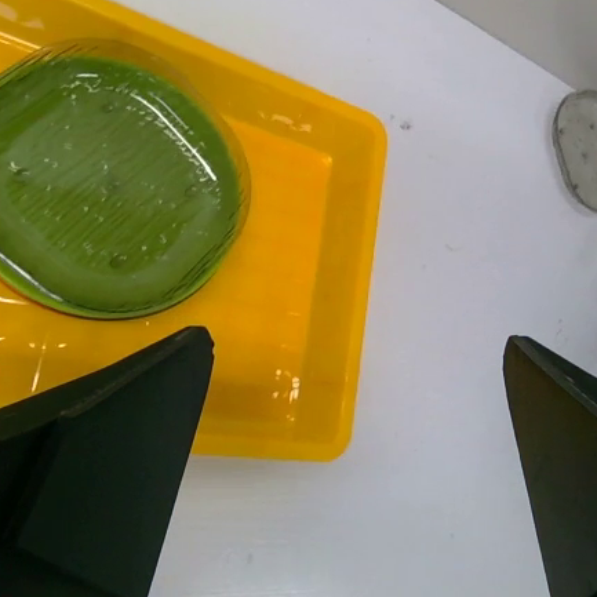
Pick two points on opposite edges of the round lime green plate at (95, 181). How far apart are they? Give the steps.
Actual span ≈ 15.0 cm
Opposite edges: (1, 276), (188, 89)
Span in pixels = √((188 - 1)² + (276 - 89)²) = 264 px
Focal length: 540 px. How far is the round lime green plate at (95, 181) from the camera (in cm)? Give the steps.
Distance = focal length · actual span / span in pixels = 540 · 15.0 / 264 = 30.7 cm
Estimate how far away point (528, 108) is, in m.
0.590
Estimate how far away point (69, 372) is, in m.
0.324
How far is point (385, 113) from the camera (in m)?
0.482
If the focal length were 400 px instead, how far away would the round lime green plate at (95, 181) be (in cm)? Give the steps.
Distance = focal length · actual span / span in pixels = 400 · 15.0 / 264 = 22.7 cm
